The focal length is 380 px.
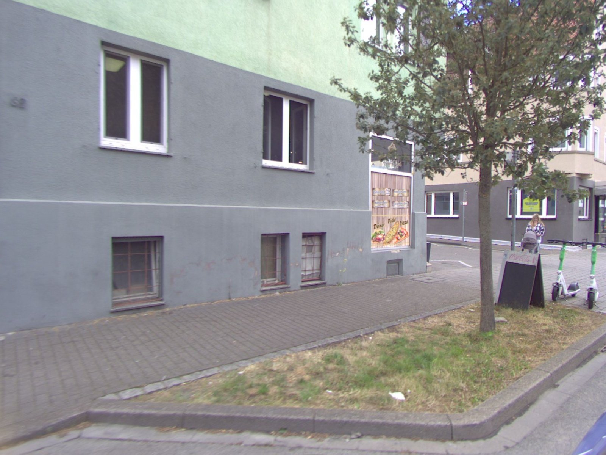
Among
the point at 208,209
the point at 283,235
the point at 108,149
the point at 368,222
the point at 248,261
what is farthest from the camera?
the point at 368,222

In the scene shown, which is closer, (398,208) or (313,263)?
(313,263)

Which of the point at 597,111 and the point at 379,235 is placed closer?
the point at 597,111

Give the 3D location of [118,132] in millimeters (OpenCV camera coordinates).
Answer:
(-2725, -1356, 5654)

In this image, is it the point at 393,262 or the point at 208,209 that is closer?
the point at 208,209

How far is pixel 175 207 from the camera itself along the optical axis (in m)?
5.96

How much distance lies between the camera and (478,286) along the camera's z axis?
8.05 m

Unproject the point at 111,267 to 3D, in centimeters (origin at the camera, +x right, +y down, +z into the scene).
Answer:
(-288, 57, 579)

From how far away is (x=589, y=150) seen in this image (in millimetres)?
18197

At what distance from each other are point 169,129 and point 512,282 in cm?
632

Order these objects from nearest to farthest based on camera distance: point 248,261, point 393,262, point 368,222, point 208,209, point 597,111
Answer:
point 597,111 < point 208,209 < point 248,261 < point 368,222 < point 393,262

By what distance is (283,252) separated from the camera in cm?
755

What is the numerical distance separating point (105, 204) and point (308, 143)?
409cm

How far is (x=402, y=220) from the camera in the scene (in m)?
9.70

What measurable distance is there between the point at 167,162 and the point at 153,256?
1459mm

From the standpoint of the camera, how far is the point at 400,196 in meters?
9.67

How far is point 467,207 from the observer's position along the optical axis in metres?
22.6

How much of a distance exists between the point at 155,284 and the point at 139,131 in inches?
91.7

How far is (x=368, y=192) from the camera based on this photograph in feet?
29.0

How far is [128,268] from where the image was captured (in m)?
5.94

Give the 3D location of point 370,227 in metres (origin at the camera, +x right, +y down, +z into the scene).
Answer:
(1.58, 0.00, 8.73)

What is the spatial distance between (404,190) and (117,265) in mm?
6901

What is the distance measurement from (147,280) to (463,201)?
19169 millimetres
